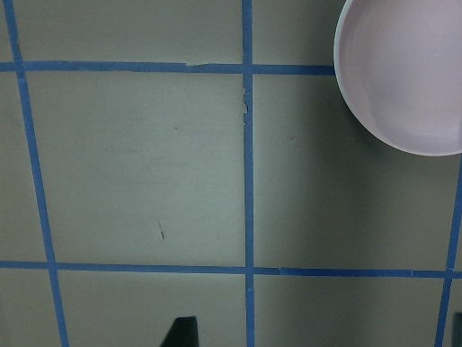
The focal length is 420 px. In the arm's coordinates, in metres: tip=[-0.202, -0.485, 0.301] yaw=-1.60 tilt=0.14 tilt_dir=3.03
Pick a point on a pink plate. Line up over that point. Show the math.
Pink plate: pixel (412, 15)
Going straight down, the gripper lands at: (305, 155)
Gap right in the image ≈ 0.107 m
Gap up in the image ≈ 0.142 m
Image right, in the arm's axes = (cos(yaw), sin(yaw)) = (cos(-1.60), sin(-1.60)) = (-0.029, -1.000)
Image up, in the arm's axes = (-sin(yaw), cos(yaw)) = (1.000, -0.029)
Move = gap right · image right + gap up · image up = 0.107 · (-0.029, -1.000) + 0.142 · (1.000, -0.029) = (0.139, -0.111) m
Goal = tip + move = (-0.202, -0.485) + (0.139, -0.111) = (-0.063, -0.596) m
Length of the move = √(0.139² + (-0.111)²) = 0.178 m
Already lined up (within 0.02 m)? 0.178 ≥ 0.02, so no
